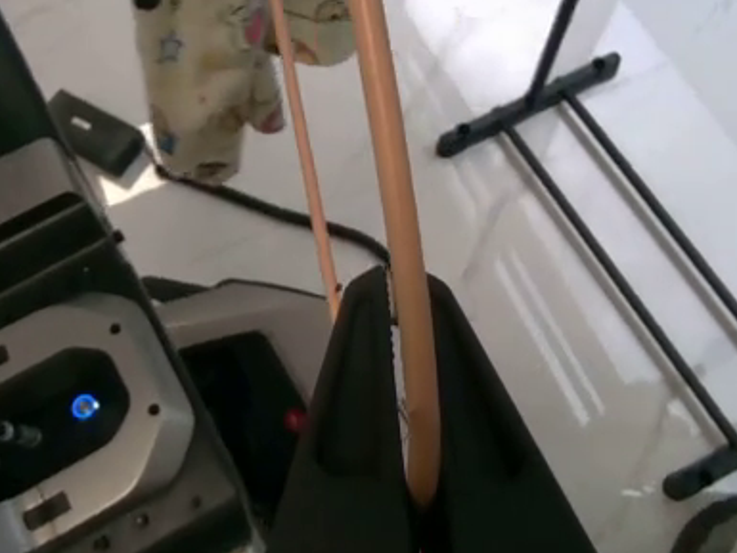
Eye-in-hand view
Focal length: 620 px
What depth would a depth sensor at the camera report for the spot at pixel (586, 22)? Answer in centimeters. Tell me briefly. About 127.6 centimeters from the camera.
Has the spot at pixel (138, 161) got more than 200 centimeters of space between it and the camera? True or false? False.
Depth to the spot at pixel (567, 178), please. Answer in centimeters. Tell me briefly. It's roughly 116.5 centimeters from the lens.
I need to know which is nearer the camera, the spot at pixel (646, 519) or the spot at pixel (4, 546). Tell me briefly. The spot at pixel (4, 546) is the nearer one.
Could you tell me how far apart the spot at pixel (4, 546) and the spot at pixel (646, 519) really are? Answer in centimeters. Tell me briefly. Around 94.0 centimeters, point to point.
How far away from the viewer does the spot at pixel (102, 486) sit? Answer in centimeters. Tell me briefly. Around 35.6 centimeters.
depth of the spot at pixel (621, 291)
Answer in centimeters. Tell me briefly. It's roughly 108.0 centimeters from the lens.
